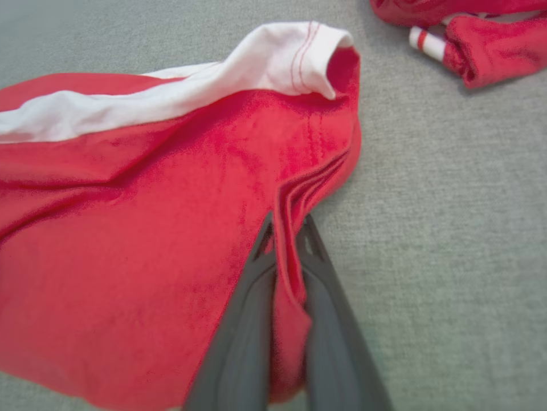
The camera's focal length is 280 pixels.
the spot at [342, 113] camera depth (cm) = 11.7
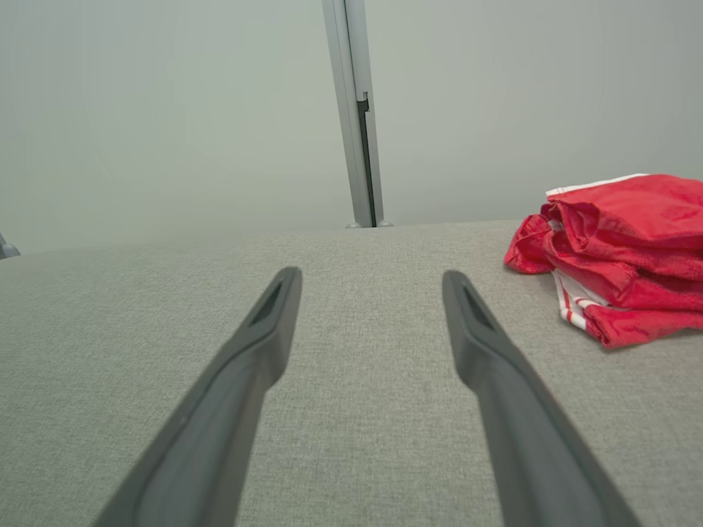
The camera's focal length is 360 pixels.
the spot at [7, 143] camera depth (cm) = 86.1
